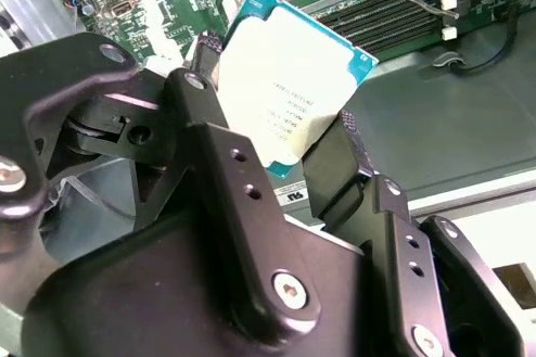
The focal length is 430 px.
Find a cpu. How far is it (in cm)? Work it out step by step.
Pixel: (303, 65)
Edge pixels: (224, 51), (331, 119)
Apparent size = √((331 − 224)² + (119 − 51)²) = 127 px
Real size ≈ 3.8 cm
Distance from the camera = focal length × real size / apparent size = 430 × 3.8 / 127 = 12.9 cm
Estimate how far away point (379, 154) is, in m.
0.254
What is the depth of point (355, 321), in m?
0.073
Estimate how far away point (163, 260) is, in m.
0.064
